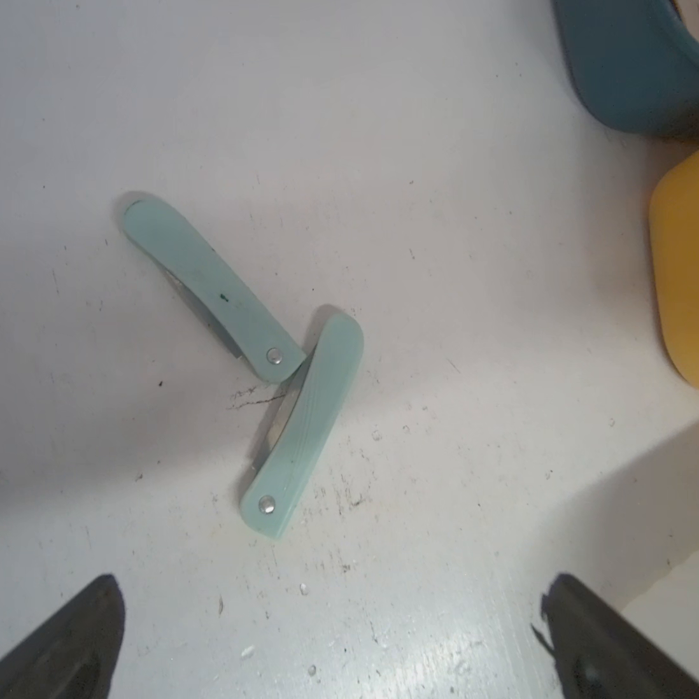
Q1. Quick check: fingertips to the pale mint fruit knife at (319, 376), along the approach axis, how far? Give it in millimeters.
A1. 110 millimeters

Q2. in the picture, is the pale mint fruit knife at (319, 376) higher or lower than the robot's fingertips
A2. higher

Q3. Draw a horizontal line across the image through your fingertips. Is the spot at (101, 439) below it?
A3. no

